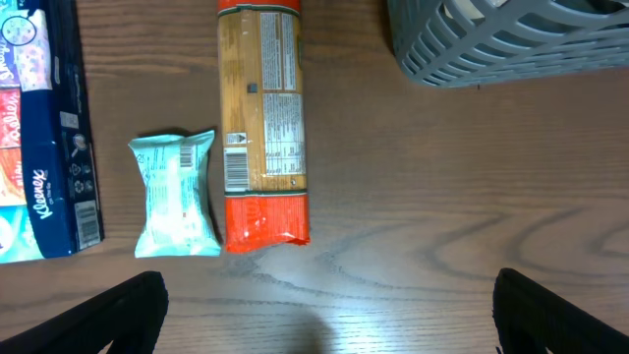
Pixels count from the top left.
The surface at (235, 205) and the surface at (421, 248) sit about 21 cm from each other.
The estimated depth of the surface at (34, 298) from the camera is 35 cm.
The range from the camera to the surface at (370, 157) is 35 cm.
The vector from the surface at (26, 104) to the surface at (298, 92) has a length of 25 cm.
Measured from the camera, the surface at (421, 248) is 35 cm away.
